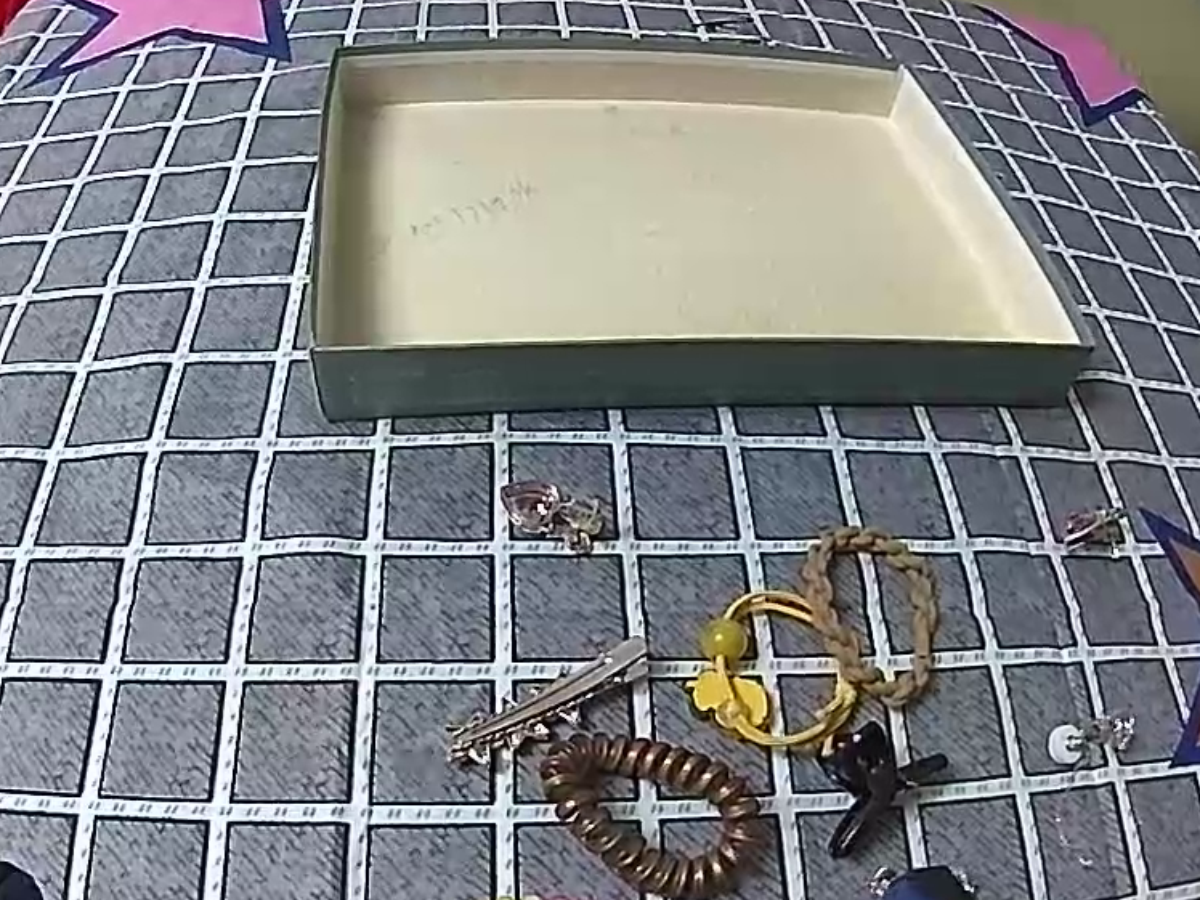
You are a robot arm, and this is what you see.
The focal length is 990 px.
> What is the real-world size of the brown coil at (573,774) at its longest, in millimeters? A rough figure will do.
57
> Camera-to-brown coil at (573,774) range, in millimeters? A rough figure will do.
254
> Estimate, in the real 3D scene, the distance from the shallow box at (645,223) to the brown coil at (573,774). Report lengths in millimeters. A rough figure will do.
254
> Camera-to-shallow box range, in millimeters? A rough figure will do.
398
